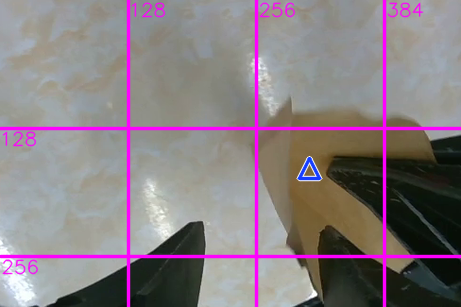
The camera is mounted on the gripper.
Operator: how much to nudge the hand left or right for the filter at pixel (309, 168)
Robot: 24 mm to the right
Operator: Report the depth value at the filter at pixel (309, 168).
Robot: 178 mm
